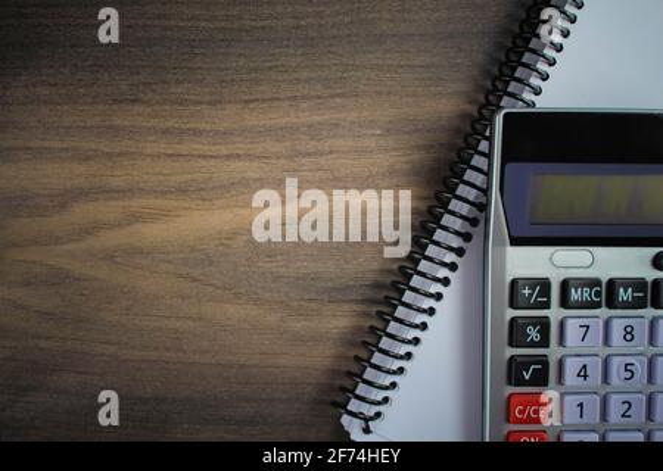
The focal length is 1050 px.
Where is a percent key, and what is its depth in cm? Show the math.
Pixel: (529, 333)
Edge pixels: (510, 333), (548, 333)
Apparent span = 548 − 510 = 38 px
Physical span ≈ 1.4 cm
Distance = focal length × physical span ÷ apparent span = 1050 × 1.4 ÷ 38 = 38.7 cm
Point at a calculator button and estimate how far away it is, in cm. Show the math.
Pixel: (572, 258)
Edge pixels: (550, 258), (593, 259)
Apparent span = √((593 − 550)² + (259 − 258)²) = 43 px
Physical span ≈ 1.5 cm
Distance = focal length × physical span ÷ apparent span = 1050 × 1.5 ÷ 43 = 36.6 cm
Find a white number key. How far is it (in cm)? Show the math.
Pixel: (626, 370)
Edge pixels: (606, 368), (646, 370)
Apparent span = √((646 − 606)² + (370 − 368)²) = 40 px
Physical span ≈ 1.4 cm
Distance = focal length × physical span ÷ apparent span = 1050 × 1.4 ÷ 40 = 36.8 cm
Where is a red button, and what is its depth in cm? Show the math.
Pixel: (528, 408)
Edge pixels: (509, 409), (547, 408)
Apparent span = √((547 − 509)² + (409 − 408)²) = 38 px
Physical span ≈ 1.4 cm
Distance = focal length × physical span ÷ apparent span = 1050 × 1.4 ÷ 38 = 38.7 cm
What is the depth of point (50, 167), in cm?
41.9
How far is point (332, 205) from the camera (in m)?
0.417
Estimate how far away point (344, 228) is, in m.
0.419
